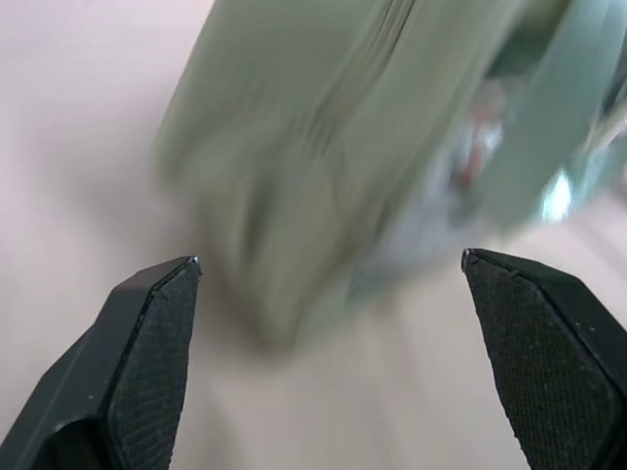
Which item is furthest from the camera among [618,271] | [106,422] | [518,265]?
[618,271]

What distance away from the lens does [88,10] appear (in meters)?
0.27

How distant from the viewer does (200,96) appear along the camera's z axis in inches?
4.87

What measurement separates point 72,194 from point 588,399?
0.18 metres

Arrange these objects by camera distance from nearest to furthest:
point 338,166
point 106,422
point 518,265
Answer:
point 106,422, point 518,265, point 338,166

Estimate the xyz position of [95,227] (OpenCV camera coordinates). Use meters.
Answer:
(-0.081, -0.003, 0.170)

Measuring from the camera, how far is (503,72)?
0.11m

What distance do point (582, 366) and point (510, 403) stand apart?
0.02 metres

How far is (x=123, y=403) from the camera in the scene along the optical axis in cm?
5.9

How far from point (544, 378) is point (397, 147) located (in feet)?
0.18

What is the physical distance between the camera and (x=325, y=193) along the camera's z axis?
114 millimetres

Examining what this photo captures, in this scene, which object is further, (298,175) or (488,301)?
(298,175)

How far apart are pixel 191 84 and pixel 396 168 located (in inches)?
2.41

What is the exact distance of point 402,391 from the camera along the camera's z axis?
0.556 feet

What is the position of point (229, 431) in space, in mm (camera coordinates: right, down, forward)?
(-25, 59, 137)

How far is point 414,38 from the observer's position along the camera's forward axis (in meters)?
0.10

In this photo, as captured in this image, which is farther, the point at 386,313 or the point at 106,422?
the point at 386,313

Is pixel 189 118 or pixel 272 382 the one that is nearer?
pixel 189 118

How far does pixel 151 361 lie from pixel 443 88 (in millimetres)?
78

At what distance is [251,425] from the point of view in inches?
5.56

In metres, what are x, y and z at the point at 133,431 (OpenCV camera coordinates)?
(-0.024, 0.027, 0.061)

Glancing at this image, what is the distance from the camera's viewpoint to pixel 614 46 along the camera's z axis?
4.30 inches
